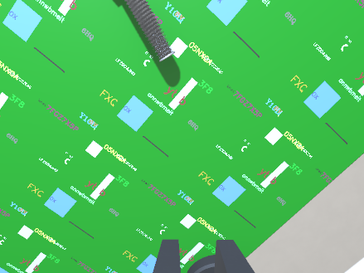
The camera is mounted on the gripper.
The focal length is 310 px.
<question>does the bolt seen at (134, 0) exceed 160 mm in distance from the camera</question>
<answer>yes</answer>
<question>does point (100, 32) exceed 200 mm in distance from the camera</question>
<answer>yes</answer>
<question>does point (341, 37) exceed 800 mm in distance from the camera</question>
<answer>no</answer>
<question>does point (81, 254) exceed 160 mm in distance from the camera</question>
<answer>yes</answer>
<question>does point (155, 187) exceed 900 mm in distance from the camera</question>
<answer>no</answer>
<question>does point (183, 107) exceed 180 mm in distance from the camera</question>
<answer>yes</answer>
